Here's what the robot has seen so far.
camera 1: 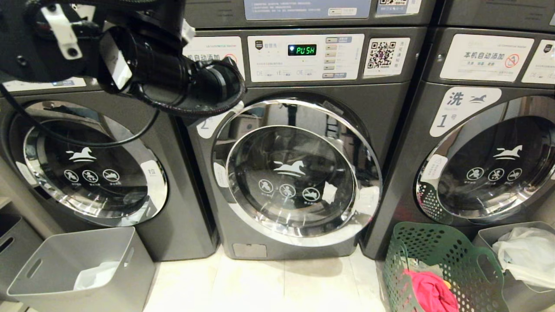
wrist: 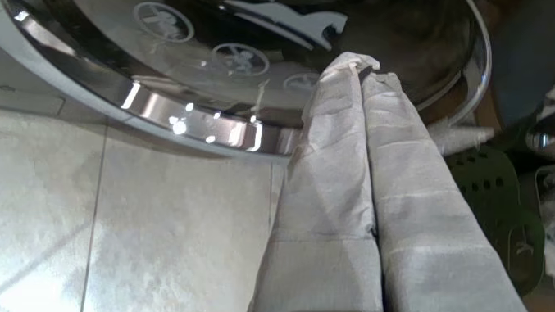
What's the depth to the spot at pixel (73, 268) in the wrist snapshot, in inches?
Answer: About 37.5 inches.
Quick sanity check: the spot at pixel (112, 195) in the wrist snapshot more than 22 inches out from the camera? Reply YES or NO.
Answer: YES.
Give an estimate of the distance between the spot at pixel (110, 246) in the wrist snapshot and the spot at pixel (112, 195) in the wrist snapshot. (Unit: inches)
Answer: About 3.6 inches.
